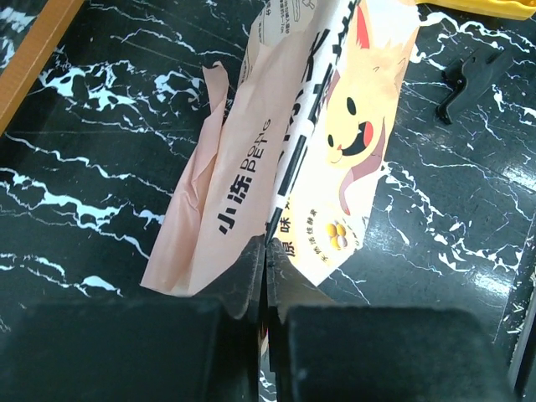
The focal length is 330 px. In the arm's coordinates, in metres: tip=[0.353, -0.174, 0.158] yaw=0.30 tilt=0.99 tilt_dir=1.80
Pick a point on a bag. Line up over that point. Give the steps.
Bag: pixel (287, 172)
Going straight down, the gripper lands at: (248, 245)
Error right in the picture ~ 0.007 m
Error up in the picture ~ 0.030 m
Picture right, in the arm's axes = (cos(yaw), sin(yaw)) = (cos(0.30), sin(0.30)) = (0.955, 0.296)
Picture up, in the arm's axes = (-sin(yaw), cos(yaw)) = (-0.296, 0.955)
Move = error right * picture right + error up * picture up = 0.007 * (0.955, 0.296) + 0.030 * (-0.296, 0.955) = (-0.002, 0.031) m
Target = tip + move = (0.353, -0.174) + (-0.002, 0.031) = (0.351, -0.143) m
Distance to move = sqrt((-0.002)**2 + 0.031**2) = 0.031 m
Already lined up (within 0.02 m)? 0.031 >= 0.02, so no
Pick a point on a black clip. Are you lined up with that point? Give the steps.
Black clip: pixel (471, 75)
Going straight down, the gripper lands at: (248, 245)
Error right in the picture ~ 0.214 m
Error up in the picture ~ 0.167 m
Picture right, in the arm's axes = (cos(yaw), sin(yaw)) = (cos(0.30), sin(0.30)) = (0.955, 0.296)
Picture up, in the arm's axes = (-sin(yaw), cos(yaw)) = (-0.296, 0.955)
Move = error right * picture right + error up * picture up = 0.214 * (0.955, 0.296) + 0.167 * (-0.296, 0.955) = (0.155, 0.223) m
Target = tip + move = (0.353, -0.174) + (0.155, 0.223) = (0.508, 0.049) m
Distance to move = sqrt(0.155**2 + 0.223**2) = 0.272 m
Lined up (within 0.02 m)? 0.272 >= 0.02, so no
